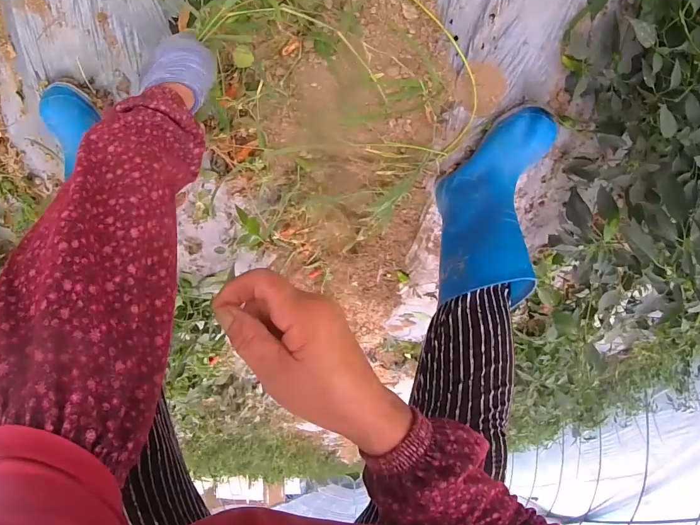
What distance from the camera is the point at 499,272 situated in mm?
438

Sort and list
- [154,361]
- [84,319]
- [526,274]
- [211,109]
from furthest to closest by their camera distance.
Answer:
[211,109] > [526,274] > [154,361] > [84,319]

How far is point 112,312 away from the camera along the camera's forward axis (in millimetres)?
171

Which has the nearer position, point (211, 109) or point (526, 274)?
point (526, 274)

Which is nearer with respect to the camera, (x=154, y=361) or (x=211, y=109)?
(x=154, y=361)

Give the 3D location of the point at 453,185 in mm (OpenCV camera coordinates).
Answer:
(150, -111, 538)

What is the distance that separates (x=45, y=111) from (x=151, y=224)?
0.329m

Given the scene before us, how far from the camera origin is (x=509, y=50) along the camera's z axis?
1.305ft

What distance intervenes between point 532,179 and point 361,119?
0.297m

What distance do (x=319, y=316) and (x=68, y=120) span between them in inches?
17.53

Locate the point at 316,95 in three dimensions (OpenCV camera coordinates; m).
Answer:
(-0.044, -0.228, 0.495)

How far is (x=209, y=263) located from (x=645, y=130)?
74.9 cm

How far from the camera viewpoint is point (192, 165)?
31.8 centimetres

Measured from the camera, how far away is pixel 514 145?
46.7cm

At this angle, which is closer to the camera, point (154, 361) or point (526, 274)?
point (154, 361)

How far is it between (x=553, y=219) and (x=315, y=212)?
18.83 inches

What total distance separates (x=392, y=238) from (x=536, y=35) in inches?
19.37

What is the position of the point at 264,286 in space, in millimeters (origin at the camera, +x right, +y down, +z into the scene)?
(-50, 14, 225)

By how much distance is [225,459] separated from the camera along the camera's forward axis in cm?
212.9

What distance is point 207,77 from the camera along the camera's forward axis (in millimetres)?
333

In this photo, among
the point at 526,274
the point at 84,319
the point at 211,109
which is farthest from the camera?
the point at 211,109

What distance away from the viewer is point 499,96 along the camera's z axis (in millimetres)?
455

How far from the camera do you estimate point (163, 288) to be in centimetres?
22.5
